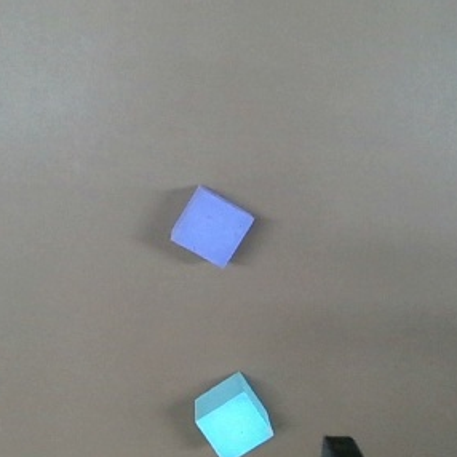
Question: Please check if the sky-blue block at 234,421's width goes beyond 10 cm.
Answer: no

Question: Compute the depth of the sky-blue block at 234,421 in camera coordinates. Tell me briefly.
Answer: Measured from the camera, the sky-blue block at 234,421 is 64.6 cm away.

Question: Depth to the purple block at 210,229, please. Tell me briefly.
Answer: The purple block at 210,229 has a depth from the camera of 61.6 cm.

